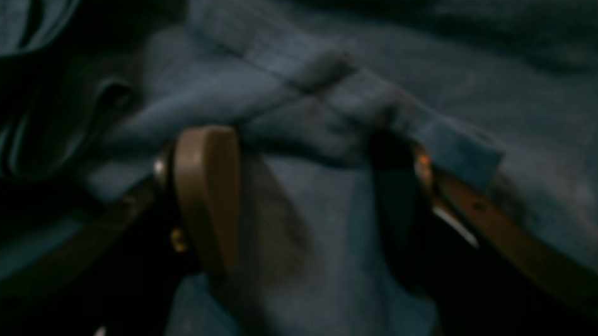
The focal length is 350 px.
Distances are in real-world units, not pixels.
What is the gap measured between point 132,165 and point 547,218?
5.33 inches

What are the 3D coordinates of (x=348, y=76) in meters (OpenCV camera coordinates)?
(0.017, -0.030, 0.116)

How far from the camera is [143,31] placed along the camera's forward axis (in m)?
0.126

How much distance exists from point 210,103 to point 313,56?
3.7cm

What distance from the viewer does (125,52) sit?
126 mm

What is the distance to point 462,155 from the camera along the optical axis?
111 mm

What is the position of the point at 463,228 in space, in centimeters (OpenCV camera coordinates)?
(3.5, 1.3, 7.3)

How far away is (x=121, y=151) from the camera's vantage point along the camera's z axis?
0.118 meters

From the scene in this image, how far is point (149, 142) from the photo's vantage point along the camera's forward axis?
11.6 centimetres

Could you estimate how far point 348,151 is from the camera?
0.114 m

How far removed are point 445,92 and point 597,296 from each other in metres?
0.082

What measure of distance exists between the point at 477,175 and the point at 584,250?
0.039 metres

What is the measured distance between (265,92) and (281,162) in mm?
24

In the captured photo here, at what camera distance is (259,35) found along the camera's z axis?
0.388ft

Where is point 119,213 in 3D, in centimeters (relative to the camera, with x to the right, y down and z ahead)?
(-3.9, 1.0, 7.5)

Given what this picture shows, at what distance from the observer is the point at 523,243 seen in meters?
0.064

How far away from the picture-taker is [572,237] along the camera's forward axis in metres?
0.104
